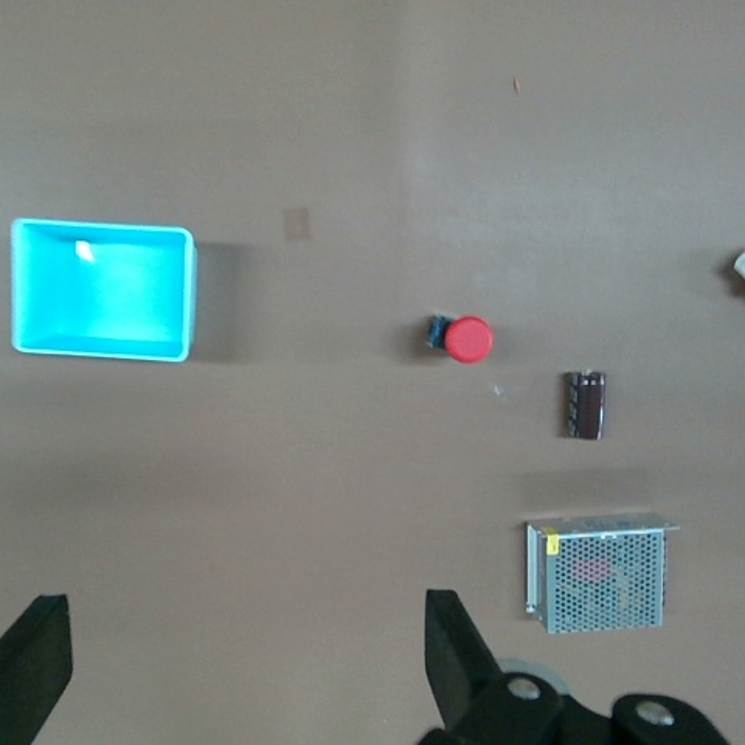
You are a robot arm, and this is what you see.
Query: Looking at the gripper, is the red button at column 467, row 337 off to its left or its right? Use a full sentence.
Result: The side of the gripper that the red button at column 467, row 337 is on is the right.
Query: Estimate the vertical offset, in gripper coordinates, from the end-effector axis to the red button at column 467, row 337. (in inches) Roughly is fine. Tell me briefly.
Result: It's 3 in up.
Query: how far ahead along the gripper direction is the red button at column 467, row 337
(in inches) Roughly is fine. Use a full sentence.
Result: Ignoring sideways offset, the red button at column 467, row 337 is ahead of the fingertips along the gripper's axis by 13 in.
